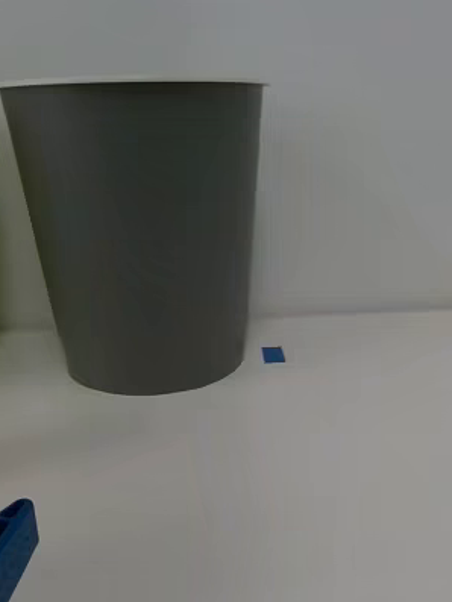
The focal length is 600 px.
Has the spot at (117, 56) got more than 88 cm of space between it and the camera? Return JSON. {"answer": false}
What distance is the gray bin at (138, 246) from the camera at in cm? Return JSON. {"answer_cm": 42.3}
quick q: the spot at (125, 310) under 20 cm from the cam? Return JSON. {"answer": false}
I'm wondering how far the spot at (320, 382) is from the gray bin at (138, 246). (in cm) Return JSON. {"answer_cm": 18.3}
